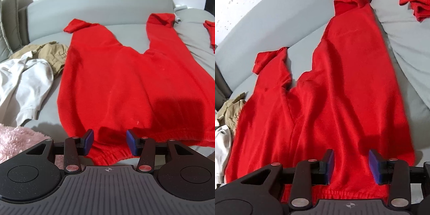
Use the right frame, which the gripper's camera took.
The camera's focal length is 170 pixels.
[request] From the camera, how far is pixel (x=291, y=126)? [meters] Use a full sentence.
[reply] The camera sees pixel (x=291, y=126) at a depth of 0.276 m.
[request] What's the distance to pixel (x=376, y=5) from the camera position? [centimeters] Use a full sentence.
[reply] Pixel (x=376, y=5) appears at a camera distance of 41.7 cm.
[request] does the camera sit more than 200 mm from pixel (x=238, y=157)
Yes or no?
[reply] yes
